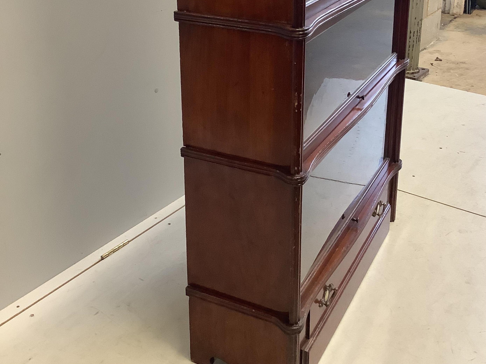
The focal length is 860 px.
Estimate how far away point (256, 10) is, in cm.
184.7
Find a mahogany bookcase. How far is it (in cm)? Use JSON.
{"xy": [285, 61], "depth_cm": 184.1}
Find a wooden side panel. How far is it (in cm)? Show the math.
Location: (241, 234)
Edge pixels: (205, 160), (285, 319)
Apparent size = √((285 - 205)² + (319 - 160)²) = 178 px
Actual size ≈ 41.7 cm
Depth = focal length · actual size / apparent size = 860 · 41.7 / 178 = 201.5 cm
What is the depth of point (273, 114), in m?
1.89
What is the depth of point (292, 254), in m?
1.95
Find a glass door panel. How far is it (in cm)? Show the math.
Location: (340, 180)
Edge pixels: (300, 279), (386, 89)
Apparent size = √((386 - 300)² + (279 - 89)²) = 209 px
Actual size ≈ 55.2 cm
Depth = focal length · actual size / apparent size = 860 · 55.2 / 209 = 227.1 cm
